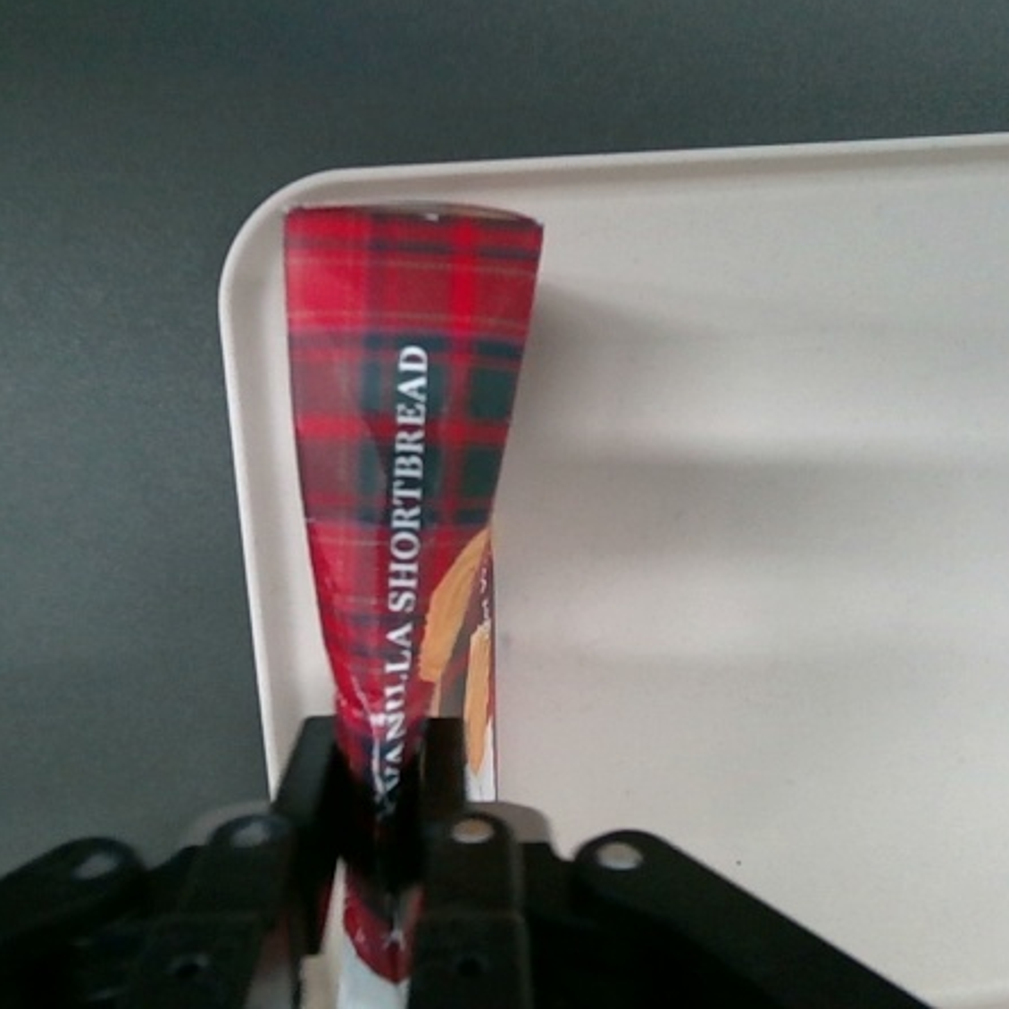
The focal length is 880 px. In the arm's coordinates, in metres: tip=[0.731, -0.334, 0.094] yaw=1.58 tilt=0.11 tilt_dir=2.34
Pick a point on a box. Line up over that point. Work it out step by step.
Box: pixel (407, 442)
Where the gripper would land: (375, 757)
Error right in the picture: about 0.006 m
Error up in the picture: about 0.060 m
Picture right, in the arm's axes = (cos(yaw), sin(yaw)) = (cos(1.58), sin(1.58)) = (-0.009, 1.000)
Picture up, in the arm's axes = (-sin(yaw), cos(yaw)) = (-1.000, -0.009)
Move = error right * picture right + error up * picture up = 0.006 * (-0.009, 1.000) + 0.060 * (-1.000, -0.009) = (-0.060, 0.005) m
Target = tip + move = (0.731, -0.334) + (-0.060, 0.005) = (0.671, -0.329) m
Length of the move = sqrt((-0.060)^2 + 0.005^2) = 0.060 m
Lined up already (within 0.02 m)? 0.060 >= 0.02, so no
